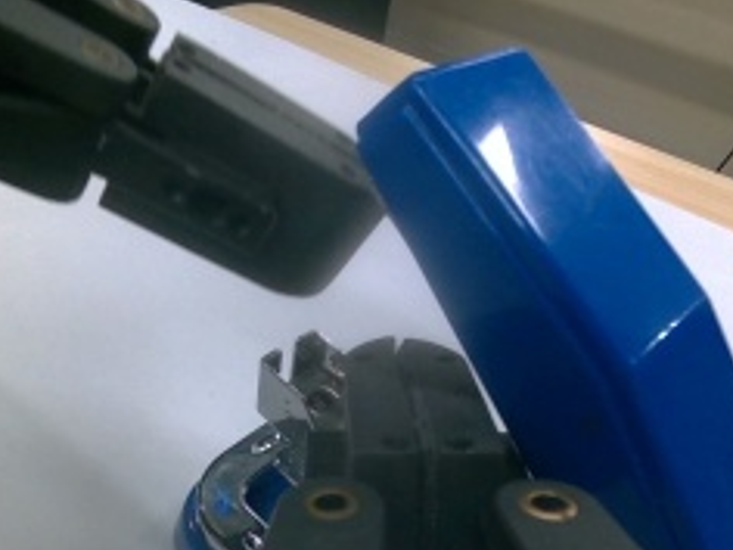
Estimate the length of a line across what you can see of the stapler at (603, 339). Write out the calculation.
Actual size ≈ 2.7 cm
Edge pixels: (495, 399), (699, 287)
Size in pixels = √((699 - 495)² + (399 - 287)²) = 233 px
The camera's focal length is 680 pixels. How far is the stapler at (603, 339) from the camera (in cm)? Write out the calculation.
Depth = focal length × actual size / size in pixels = 680 × 2.7 / 233 = 7.9 cm
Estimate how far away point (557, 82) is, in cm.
132.2
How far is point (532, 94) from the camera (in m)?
0.09
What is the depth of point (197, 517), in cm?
13.2
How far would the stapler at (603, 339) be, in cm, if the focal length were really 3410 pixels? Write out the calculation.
Depth = focal length × actual size / size in pixels = 3410 × 2.7 / 233 = 39.5 cm
